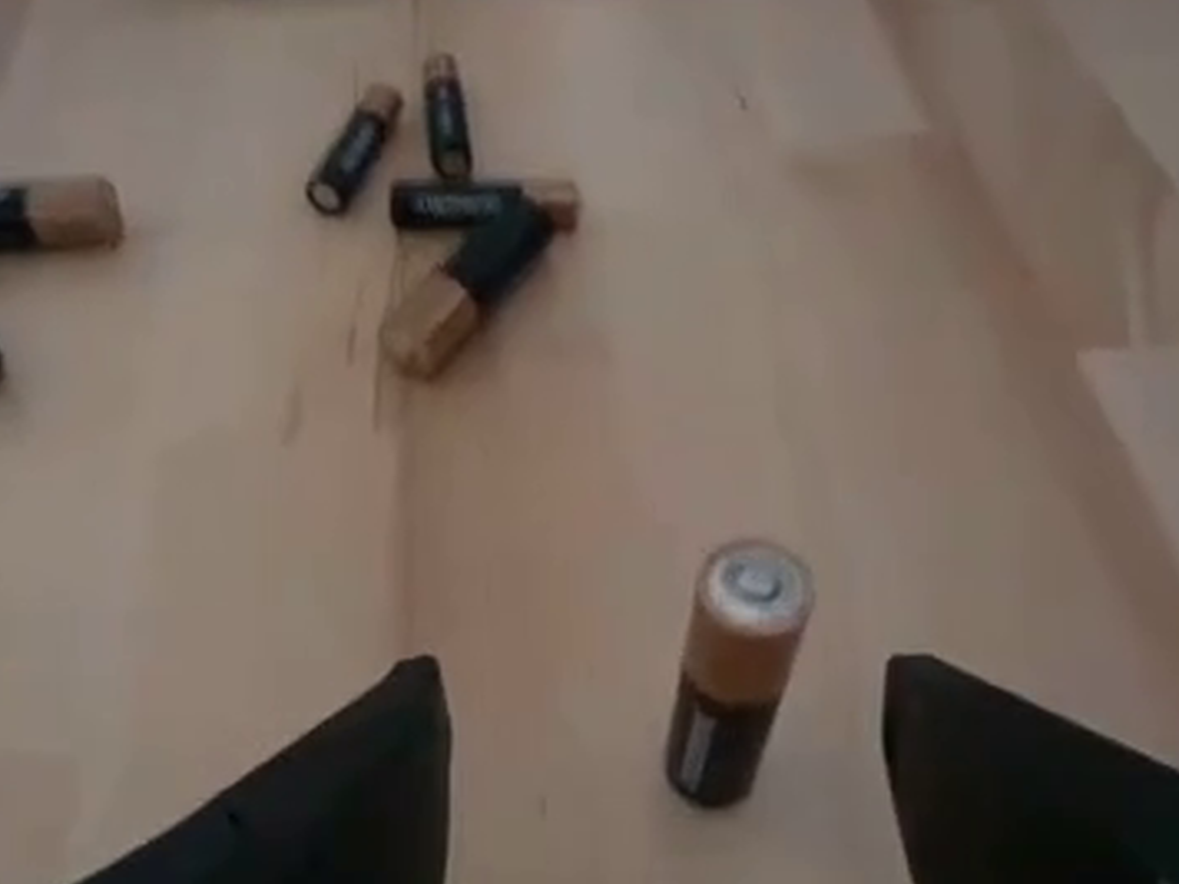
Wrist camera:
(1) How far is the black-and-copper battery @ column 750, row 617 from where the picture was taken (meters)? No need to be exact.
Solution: 0.12 m
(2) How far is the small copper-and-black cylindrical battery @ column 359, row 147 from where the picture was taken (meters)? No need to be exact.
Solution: 0.26 m
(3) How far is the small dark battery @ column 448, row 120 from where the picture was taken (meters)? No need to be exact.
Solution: 0.26 m
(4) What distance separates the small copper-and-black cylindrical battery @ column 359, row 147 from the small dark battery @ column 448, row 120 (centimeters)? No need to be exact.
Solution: 2 cm
